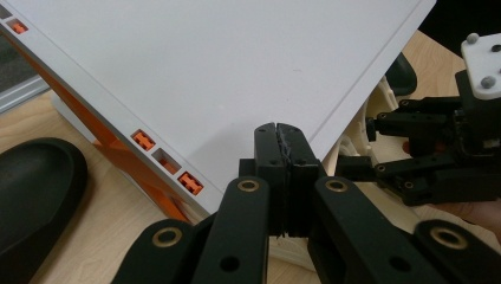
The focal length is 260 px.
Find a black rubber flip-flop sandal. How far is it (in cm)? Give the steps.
Location: (43, 165)
Endpoints: (43, 139), (43, 260)
Size in the image = 260 − 139 = 121 px
Actual size ≈ 10.8 cm
Distance = focal length × actual size ÷ size in the image = 260 × 10.8 ÷ 121 = 23.2 cm
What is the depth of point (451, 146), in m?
0.171
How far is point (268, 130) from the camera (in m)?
0.095
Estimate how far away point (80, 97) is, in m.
0.107
